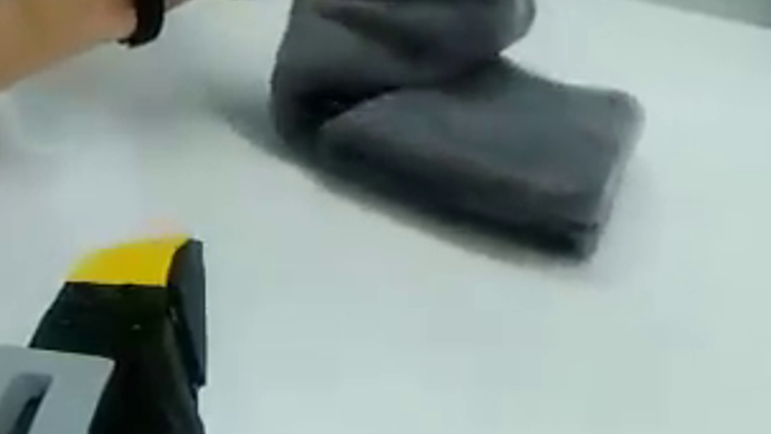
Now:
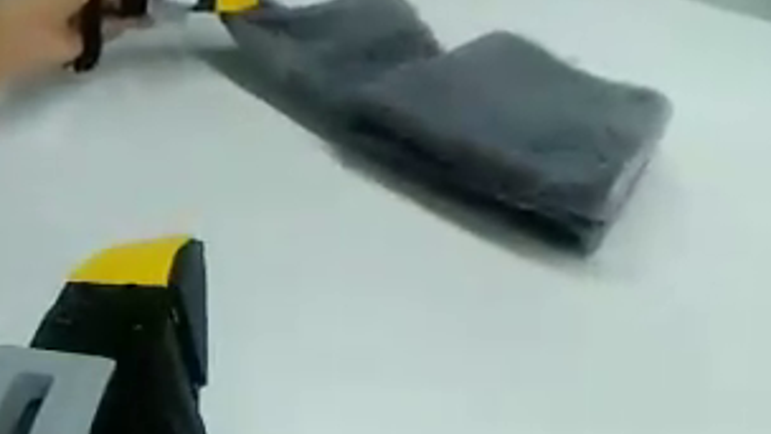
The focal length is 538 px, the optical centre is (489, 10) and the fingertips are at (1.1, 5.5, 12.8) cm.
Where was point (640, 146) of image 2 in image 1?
[618, 151]
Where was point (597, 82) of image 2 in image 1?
[571, 88]
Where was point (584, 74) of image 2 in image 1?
[559, 82]
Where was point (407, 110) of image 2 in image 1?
[391, 129]
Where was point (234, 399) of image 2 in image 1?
[231, 416]
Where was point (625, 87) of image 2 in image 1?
[597, 91]
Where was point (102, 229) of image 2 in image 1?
[94, 240]
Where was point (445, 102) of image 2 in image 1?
[427, 118]
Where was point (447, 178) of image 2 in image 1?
[435, 195]
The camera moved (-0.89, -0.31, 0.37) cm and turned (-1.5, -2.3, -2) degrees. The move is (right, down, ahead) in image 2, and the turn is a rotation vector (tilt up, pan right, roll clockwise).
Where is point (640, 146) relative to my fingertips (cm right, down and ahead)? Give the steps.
Match in image 1: (618, 151)
Lens distortion: too large to triangulate
Depth by eye ~ 28.4 cm
Right of the camera ~ 8.3 cm
Down from the camera ~ 7.6 cm
From the fingertips = (right, down, depth) - fingertips = (8.3, 7.6, 28.4) - (1.1, 5.5, 12.8) = (7.2, 2.1, 15.6) cm
Would closing now pinch that exact spot? no
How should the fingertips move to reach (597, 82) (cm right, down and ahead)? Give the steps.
Match in image 1: (571, 88)
Lens distortion: small
Corrected for the turn = (571, 88) rotated by (1.5, 2.3, 2) degrees = (590, 77)
Shift in x = 590 - 597 = -7 px, too small to triangulate
Depth by eye ~ 37.2 cm
Right of the camera ~ 7.6 cm
Down from the camera ~ 5.1 cm
From the fingertips = (right, down, depth) - fingertips = (7.6, 5.1, 37.2) - (1.1, 5.5, 12.8) = (6.5, -0.4, 24.4) cm
Would closing now pinch that exact spot? no
